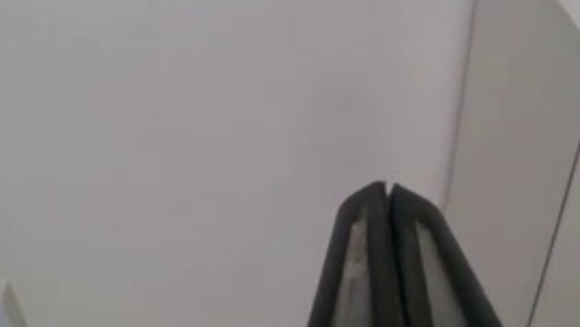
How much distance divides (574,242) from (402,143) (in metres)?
0.313

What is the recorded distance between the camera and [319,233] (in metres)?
0.798

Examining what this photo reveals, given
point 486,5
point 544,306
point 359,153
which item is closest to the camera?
point 544,306

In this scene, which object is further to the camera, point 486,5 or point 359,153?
point 359,153

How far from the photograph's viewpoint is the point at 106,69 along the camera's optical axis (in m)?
0.687

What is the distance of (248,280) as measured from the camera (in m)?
0.855

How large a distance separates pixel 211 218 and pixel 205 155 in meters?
0.085

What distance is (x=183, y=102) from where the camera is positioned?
70.9 centimetres

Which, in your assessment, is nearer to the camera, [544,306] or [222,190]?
[544,306]

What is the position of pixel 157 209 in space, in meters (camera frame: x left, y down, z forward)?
(0.146, 0.053, 0.789)

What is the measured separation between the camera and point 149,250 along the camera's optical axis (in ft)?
2.707

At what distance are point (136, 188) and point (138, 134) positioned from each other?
0.228 feet

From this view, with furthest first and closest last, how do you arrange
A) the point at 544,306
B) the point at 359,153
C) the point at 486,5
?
the point at 359,153, the point at 486,5, the point at 544,306

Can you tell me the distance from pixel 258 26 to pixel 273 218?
0.229 meters

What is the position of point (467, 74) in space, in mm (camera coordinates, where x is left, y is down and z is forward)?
(-168, -83, 667)

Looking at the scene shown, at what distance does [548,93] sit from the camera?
44.1cm

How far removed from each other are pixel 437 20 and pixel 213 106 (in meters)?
0.230

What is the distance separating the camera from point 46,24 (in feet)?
2.170

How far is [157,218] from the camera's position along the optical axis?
795 mm

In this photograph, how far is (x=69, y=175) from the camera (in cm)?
76.1

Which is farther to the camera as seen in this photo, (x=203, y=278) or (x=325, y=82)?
(x=203, y=278)

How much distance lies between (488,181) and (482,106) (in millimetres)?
67

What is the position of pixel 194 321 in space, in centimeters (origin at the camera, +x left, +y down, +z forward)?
(12.3, 20.5, 90.2)
